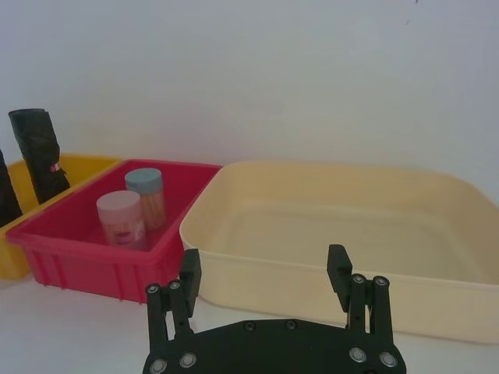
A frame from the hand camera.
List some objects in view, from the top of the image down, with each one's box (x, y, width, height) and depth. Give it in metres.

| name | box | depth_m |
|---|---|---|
| black rolled bag | [9, 109, 61, 94] | 0.434 |
| black rolled bag | [0, 150, 22, 78] | 0.395 |
| yellow plastic bin | [0, 153, 120, 126] | 0.545 |
| red plastic bin | [7, 160, 214, 142] | 0.308 |
| beige plastic bin | [180, 161, 319, 183] | 0.450 |
| blue lidded jar | [125, 168, 41, 63] | 0.415 |
| pink lidded jar | [97, 190, 50, 60] | 0.349 |

